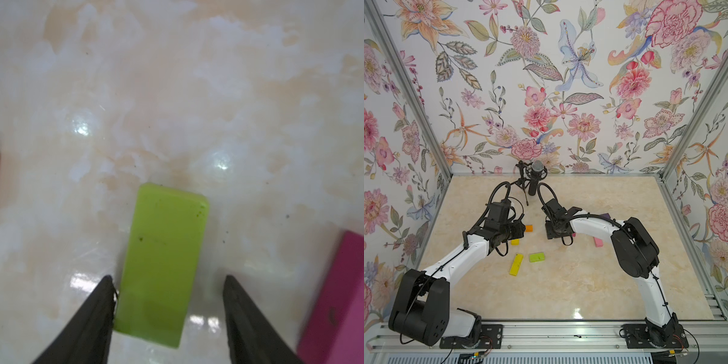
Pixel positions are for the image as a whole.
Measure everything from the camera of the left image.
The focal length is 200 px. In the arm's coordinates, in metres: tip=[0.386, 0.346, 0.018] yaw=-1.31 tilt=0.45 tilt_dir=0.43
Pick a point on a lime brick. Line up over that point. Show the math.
Lime brick: at (164, 252)
Spot straight below the gripper: (174, 292)
Error right in the picture ≈ -0.002 m
Error up in the picture ≈ 0.023 m
Picture right, in the arm's axes = (cos(yaw), sin(yaw)) = (cos(-1.31), sin(-1.31)) = (0.258, -0.966)
Picture up, in the arm's axes = (-sin(yaw), cos(yaw)) = (0.966, 0.258)
Move = error right * picture right + error up * picture up = -0.002 * (0.258, -0.966) + 0.023 * (0.966, 0.258) = (0.022, 0.008) m
New position = tip + move = (0.386, 0.346) + (0.022, 0.008) = (0.408, 0.354) m
Length of the move = sqrt(0.022^2 + 0.008^2) = 0.023 m
Lined up to begin with (within 0.02 m)? 0.023 >= 0.02, so no
